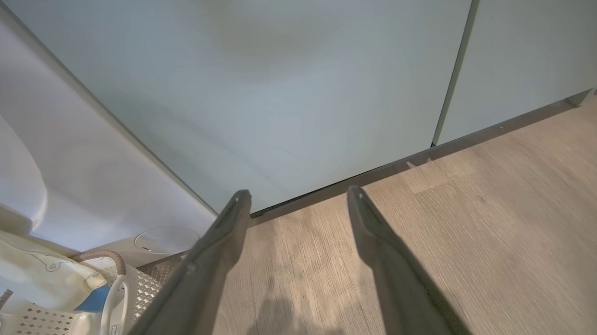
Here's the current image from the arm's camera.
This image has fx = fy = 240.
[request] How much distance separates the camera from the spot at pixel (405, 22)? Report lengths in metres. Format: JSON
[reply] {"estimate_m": 0.247}
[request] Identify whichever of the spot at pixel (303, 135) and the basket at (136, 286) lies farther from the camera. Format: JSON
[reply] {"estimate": "basket at (136, 286)"}
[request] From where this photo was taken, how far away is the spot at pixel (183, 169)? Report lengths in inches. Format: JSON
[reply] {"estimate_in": 12.6}
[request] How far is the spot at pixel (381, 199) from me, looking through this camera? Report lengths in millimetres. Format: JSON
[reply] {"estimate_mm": 503}
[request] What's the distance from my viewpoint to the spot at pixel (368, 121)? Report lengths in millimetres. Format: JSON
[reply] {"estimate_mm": 348}
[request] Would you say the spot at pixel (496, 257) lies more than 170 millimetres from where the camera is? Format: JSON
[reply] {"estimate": true}
